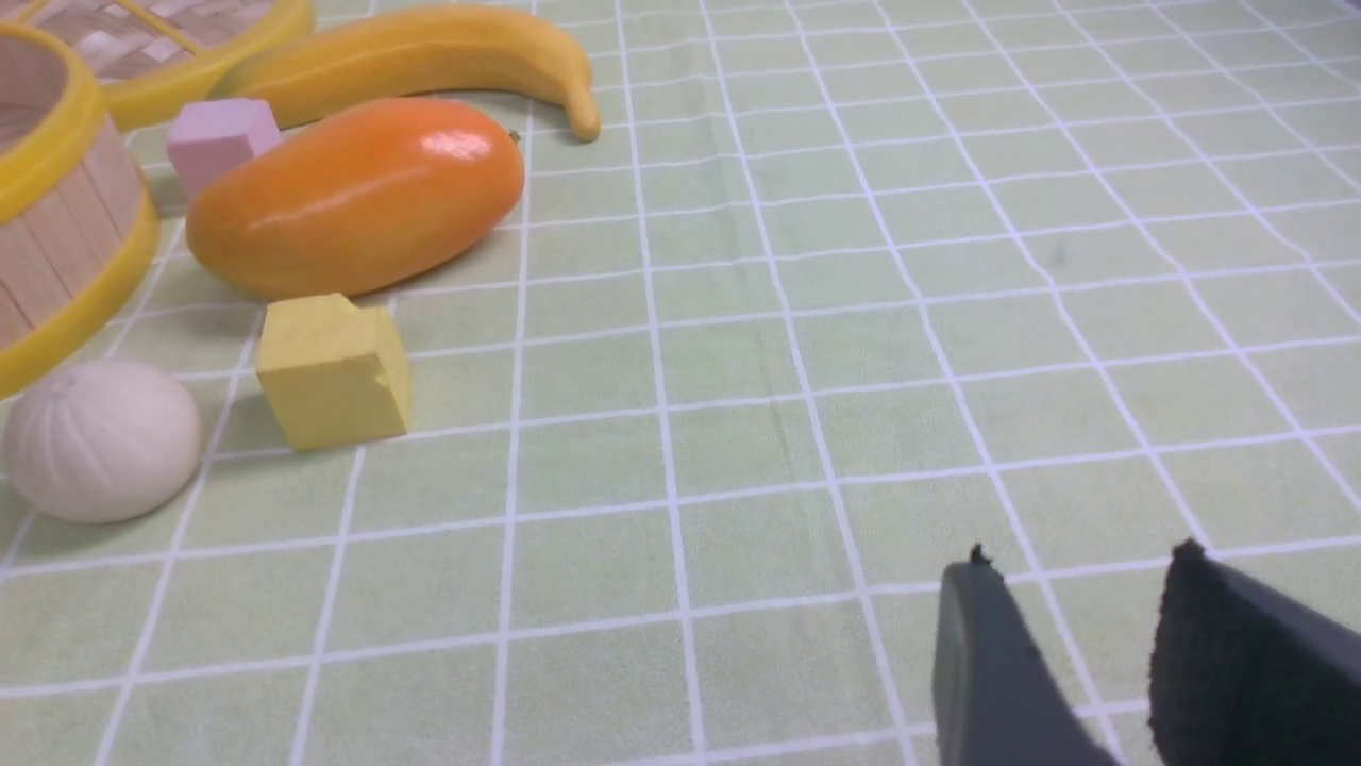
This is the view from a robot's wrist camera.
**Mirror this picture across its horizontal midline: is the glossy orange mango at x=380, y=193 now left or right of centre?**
Left.

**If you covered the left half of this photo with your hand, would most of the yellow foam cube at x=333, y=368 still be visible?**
No.

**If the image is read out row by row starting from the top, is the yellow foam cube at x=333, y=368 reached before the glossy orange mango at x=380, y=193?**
No.

